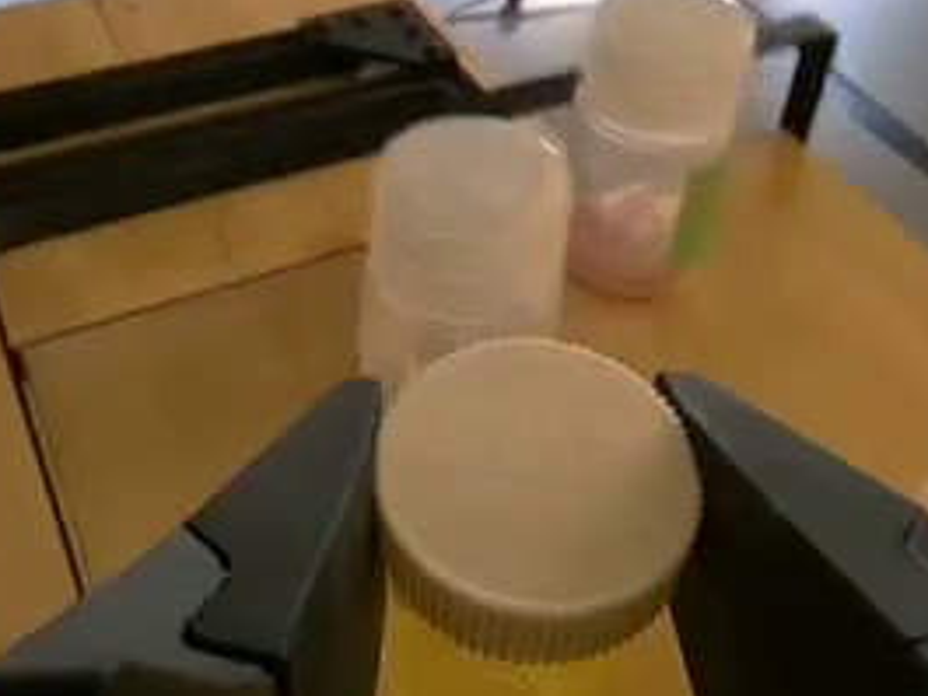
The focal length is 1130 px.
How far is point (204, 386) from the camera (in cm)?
22.5
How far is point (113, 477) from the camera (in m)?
0.207
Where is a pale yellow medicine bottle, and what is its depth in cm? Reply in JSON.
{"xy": [506, 613], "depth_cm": 8.1}
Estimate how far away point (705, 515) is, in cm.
8.6
